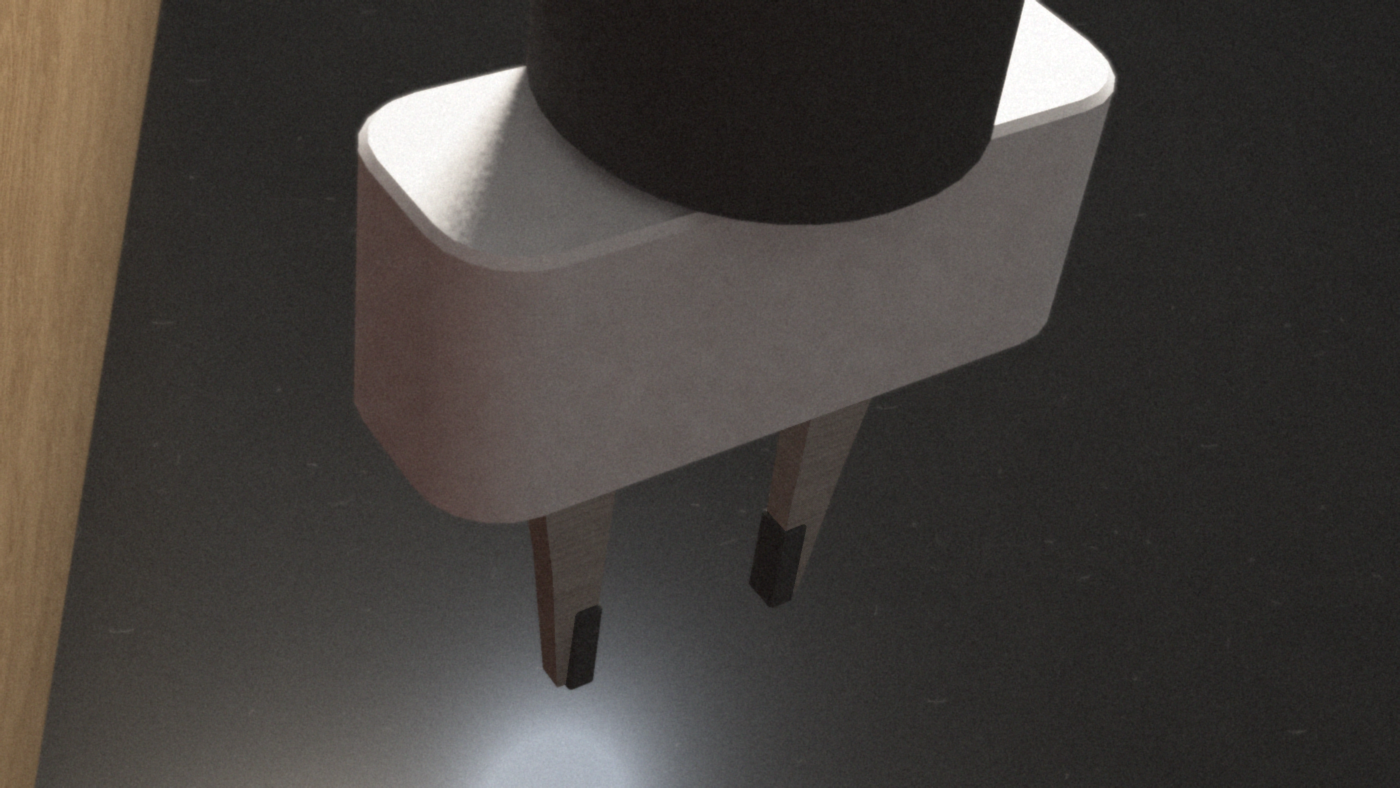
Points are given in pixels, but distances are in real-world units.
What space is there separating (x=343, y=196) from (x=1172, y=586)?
0.70 metres

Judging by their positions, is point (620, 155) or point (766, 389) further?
point (766, 389)

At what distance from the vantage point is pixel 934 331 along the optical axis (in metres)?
0.36

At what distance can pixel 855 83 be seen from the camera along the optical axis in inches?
11.63

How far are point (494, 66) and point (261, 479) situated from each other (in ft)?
1.66

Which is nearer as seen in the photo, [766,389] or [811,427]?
[766,389]

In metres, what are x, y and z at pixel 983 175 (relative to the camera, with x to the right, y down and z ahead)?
(0.046, -0.035, 0.345)

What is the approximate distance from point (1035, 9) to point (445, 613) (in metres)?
1.09

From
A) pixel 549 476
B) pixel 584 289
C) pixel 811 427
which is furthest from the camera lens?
pixel 811 427

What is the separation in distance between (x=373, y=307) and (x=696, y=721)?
1.10 meters

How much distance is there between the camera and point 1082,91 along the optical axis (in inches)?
13.85

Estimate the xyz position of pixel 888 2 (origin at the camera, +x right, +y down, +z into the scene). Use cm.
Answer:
(2.5, -5.3, 28.8)

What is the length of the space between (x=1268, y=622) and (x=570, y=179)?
1.36 m

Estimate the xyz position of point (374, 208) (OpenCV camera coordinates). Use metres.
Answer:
(-0.048, -0.027, 0.317)

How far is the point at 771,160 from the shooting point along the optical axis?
0.30 m

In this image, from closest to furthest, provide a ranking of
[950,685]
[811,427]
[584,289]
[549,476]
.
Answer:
[584,289], [549,476], [811,427], [950,685]

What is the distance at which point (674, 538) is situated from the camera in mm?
1506

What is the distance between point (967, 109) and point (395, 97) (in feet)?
4.87

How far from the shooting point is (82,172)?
105.2cm

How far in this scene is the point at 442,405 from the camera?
0.32 meters

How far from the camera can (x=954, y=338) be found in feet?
1.21

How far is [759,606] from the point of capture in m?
1.48

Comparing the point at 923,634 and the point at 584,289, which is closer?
the point at 584,289
